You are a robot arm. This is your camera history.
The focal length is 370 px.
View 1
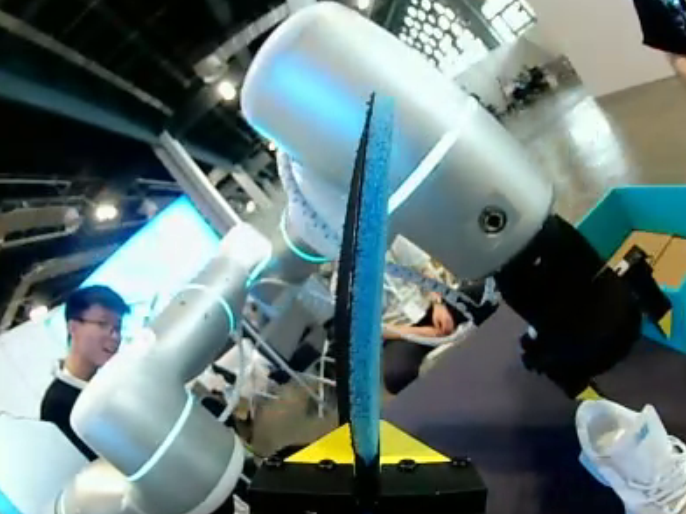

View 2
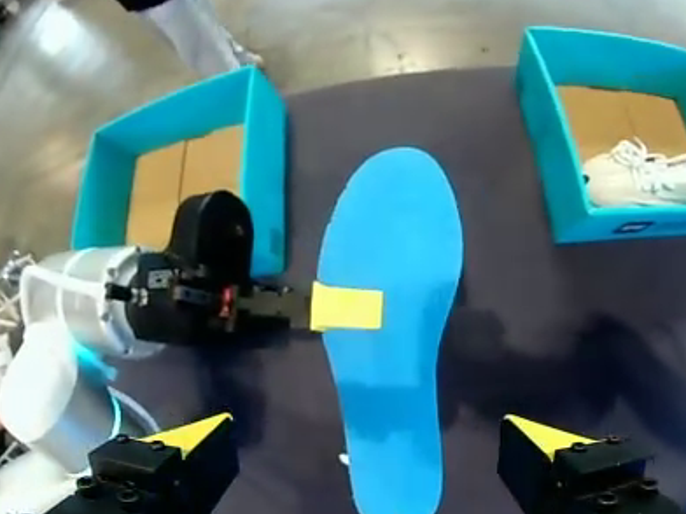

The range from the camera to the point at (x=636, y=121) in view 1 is 3.02 meters.
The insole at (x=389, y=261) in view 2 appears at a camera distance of 0.22 meters.
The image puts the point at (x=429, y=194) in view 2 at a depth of 0.23 meters.
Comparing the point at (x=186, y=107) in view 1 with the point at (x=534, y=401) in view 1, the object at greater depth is the point at (x=186, y=107) in view 1.
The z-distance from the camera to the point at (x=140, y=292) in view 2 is 0.23 meters.
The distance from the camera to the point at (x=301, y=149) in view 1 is 0.20 meters.
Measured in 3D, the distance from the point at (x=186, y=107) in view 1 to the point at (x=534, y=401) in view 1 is 6.85 meters.
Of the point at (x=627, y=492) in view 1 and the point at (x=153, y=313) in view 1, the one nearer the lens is the point at (x=627, y=492) in view 1.
